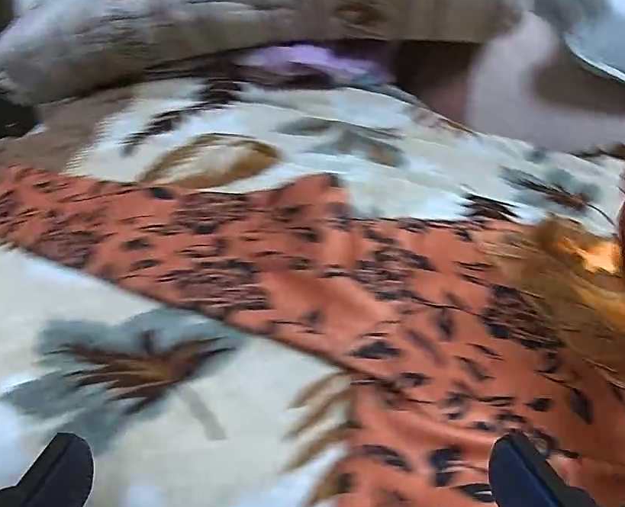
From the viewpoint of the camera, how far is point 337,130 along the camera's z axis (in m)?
0.576

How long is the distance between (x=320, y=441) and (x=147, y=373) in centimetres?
11.4

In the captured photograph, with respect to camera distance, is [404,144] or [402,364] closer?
[402,364]

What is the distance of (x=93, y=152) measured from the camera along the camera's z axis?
51.4cm

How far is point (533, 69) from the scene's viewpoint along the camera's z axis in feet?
2.033

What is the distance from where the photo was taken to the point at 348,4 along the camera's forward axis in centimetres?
50.7

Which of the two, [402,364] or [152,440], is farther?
[402,364]

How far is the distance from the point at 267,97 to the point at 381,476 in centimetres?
51.9

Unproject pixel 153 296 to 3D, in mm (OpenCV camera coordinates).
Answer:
(-117, 31, 331)

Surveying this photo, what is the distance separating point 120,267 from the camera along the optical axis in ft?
1.161

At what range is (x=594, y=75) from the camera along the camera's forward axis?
1.967 ft

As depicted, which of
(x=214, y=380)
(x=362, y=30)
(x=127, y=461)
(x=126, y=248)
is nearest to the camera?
(x=127, y=461)

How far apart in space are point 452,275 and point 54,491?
34.7 centimetres

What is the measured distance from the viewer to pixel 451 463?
0.237 meters

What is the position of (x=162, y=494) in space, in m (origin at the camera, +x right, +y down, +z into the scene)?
(-0.078, 0.124, 0.211)

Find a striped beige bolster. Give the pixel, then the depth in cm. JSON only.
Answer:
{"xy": [258, 8], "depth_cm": 50.6}

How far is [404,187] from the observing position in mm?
496

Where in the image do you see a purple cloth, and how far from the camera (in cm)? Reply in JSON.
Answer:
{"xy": [320, 56], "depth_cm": 58.2}

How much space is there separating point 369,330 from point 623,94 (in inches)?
24.58

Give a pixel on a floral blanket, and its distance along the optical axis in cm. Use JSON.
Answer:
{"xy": [43, 387], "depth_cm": 25.3}
